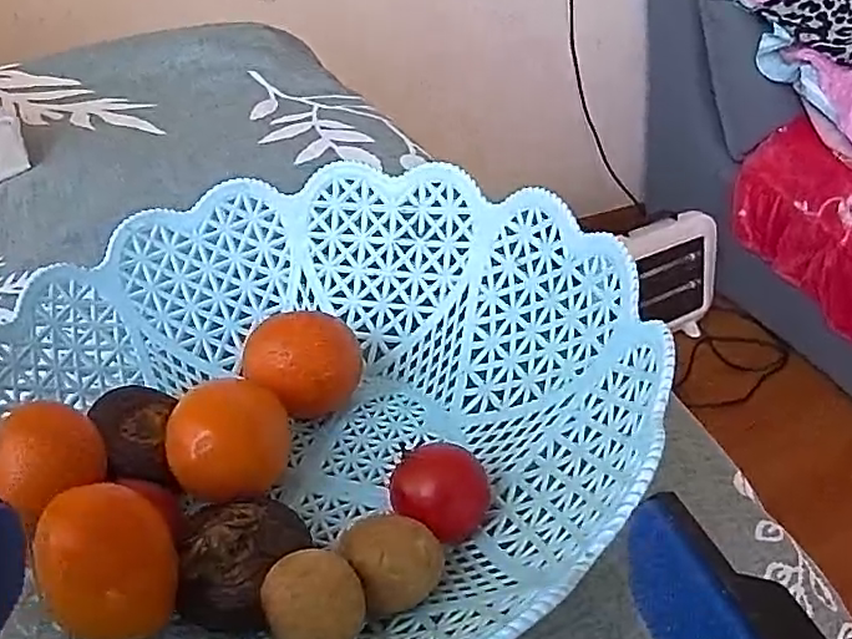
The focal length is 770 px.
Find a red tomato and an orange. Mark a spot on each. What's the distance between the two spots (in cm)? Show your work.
Red tomato: at (440, 483), depth ≈ 19.5 cm
Orange: at (108, 567), depth ≈ 16.8 cm
Gap across the image ≈ 8.3 cm
Depth gap = 19.5 - 16.8 = 2.7 cm
Straight-line distance = √(gap across the image² + depth gap²) = √(8.3² + 2.7²) = 8.7 cm
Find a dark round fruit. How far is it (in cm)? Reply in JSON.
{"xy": [233, 544], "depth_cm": 18.7}
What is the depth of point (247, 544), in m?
0.19
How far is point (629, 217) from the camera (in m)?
1.66
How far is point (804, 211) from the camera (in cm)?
113.7
